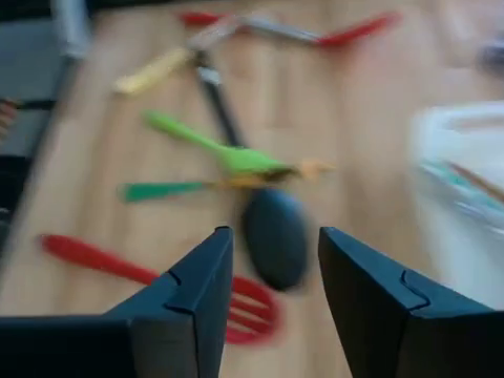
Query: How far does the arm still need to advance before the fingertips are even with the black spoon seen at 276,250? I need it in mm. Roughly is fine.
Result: 183 mm
